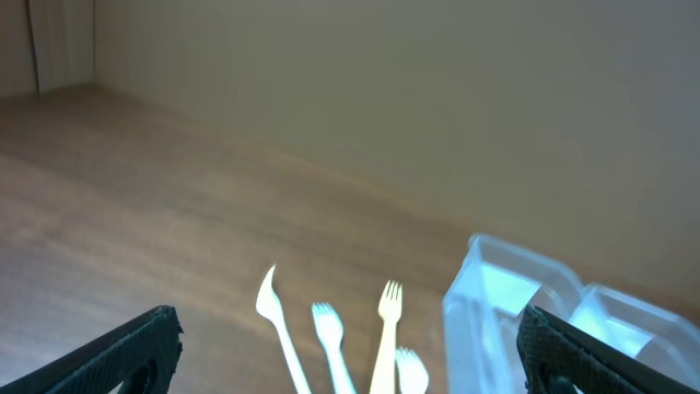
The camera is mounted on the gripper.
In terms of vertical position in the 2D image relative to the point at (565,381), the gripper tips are further up.
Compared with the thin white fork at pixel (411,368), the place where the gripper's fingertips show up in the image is higher.
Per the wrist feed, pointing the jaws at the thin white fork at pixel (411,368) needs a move down.
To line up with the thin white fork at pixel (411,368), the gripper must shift right.
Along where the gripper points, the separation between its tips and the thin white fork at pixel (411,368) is 6in.
